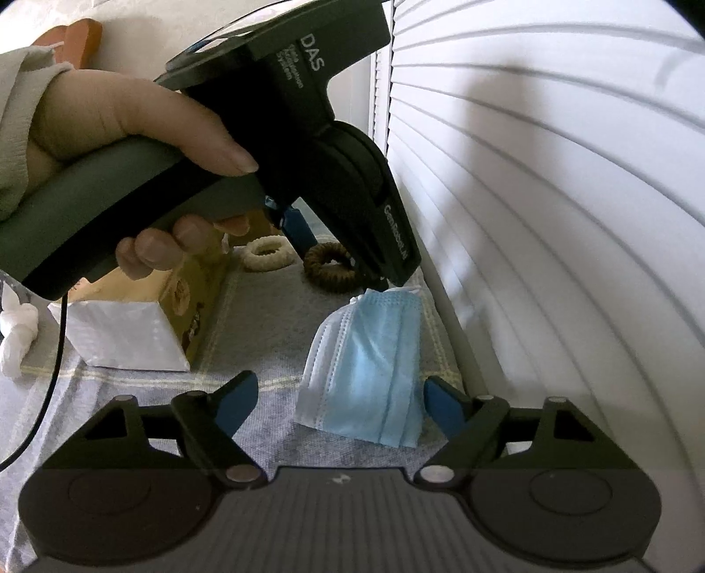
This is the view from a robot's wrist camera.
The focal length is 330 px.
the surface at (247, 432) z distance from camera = 157 mm
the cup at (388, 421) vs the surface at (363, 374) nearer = can't see any cup
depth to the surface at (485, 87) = 157 mm
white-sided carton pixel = (132, 335)
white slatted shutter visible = yep
